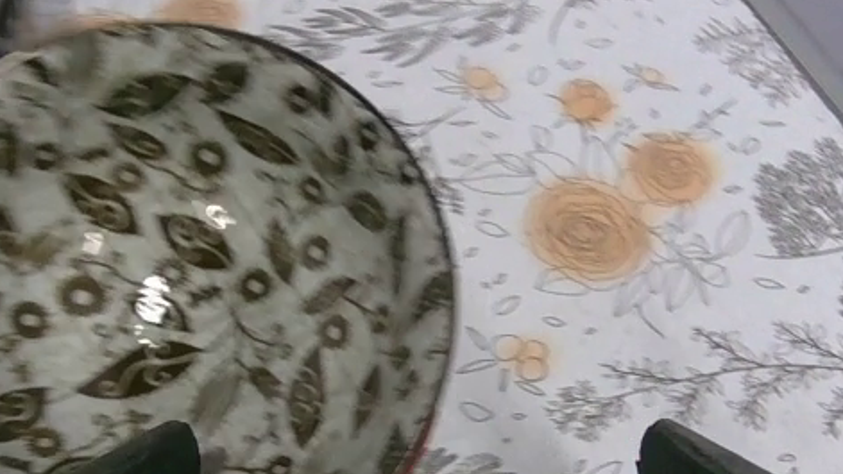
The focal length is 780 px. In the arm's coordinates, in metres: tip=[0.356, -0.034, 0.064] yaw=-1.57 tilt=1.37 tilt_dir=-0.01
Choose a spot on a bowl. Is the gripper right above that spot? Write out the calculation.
Bowl: pixel (147, 247)
Spot straight below the gripper: (416, 440)
Error right in the picture ≈ -0.066 m
Error up in the picture ≈ 0.057 m
Picture right, in the arm's axes = (cos(yaw), sin(yaw)) = (cos(-1.57), sin(-1.57)) = (0.001, -1.000)
Picture up, in the arm's axes = (-sin(yaw), cos(yaw)) = (1.000, 0.001)
Move = error right × picture right + error up × picture up = -0.066 × (0.001, -1.000) + 0.057 × (1.000, 0.001) = (0.057, 0.066) m
Target = tip + move = (0.356, -0.034) + (0.057, 0.066) = (0.413, 0.032) m
Distance to move = √(0.057² + 0.066²) = 0.087 m
Lined up (within 0.02 m)? 0.087 ≥ 0.02, so no
